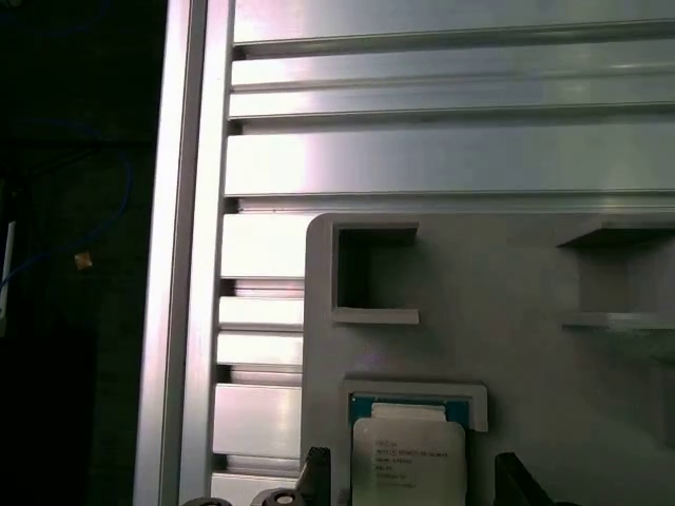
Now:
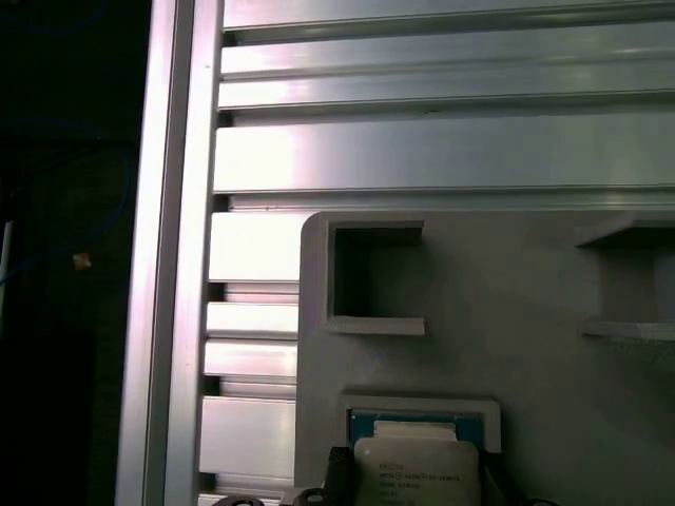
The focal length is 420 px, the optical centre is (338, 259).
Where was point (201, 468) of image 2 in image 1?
[215, 450]
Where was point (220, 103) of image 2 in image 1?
[231, 113]
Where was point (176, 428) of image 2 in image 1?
[191, 414]
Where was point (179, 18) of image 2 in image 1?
[193, 33]
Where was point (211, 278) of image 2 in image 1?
[223, 275]
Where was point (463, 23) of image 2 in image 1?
[457, 40]
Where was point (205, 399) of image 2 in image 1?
[217, 386]
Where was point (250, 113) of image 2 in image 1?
[259, 122]
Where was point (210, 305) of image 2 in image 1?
[222, 299]
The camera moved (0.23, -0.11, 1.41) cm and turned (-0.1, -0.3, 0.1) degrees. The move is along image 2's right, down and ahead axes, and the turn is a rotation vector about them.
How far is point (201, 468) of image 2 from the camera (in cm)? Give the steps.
Match in image 1: (215, 450)
Lens distortion: small
Without the rotation = (215, 450) rotated by (0.1, 0.3, -0.1) degrees = (218, 449)
Shift in y = 449 - 468 = -19 px
Pixels from centre = 449 - 259 = 190 px
Depth = (focal length * move down - pixels from centre * move ahead) / shift = (420 * (-0.11) - 190 * 1.41) / (-19) = (-46.2 - 267.9) / (-19) = -314.1 / (-19) = 16.5 cm
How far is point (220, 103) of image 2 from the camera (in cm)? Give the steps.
Match in image 1: (231, 113)
Lens distortion: small
Without the rotation = (231, 113) rotated by (0.1, 0.3, -0.1) degrees = (233, 113)
Shift in x = 233 - 220 = 13 px
Pixels from centre = 233 - 338 = -105 px
Depth = (focal length * move right - pixels from centre * move ahead) / shift = (420 * 0.23 - (-105) * 1.41) / 13 = (96.6 - (-148.05)) / 13 = 244.65 / 13 = 18.8 cm
